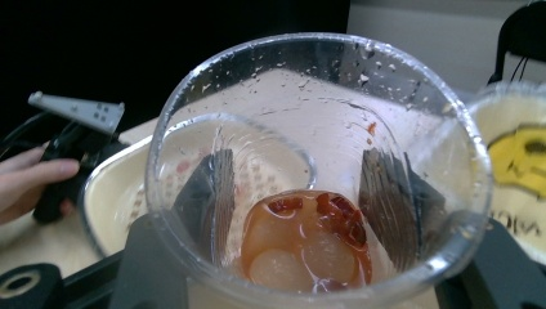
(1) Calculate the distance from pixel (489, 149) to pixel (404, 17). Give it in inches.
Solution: approximately 59.6 in
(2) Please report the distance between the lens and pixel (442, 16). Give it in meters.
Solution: approximately 1.351 m
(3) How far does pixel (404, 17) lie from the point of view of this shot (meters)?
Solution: approximately 1.471 m
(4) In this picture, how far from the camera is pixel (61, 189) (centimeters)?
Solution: approximately 29.3 cm
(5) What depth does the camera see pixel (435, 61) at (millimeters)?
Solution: approximately 1498 mm
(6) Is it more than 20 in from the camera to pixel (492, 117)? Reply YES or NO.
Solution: NO
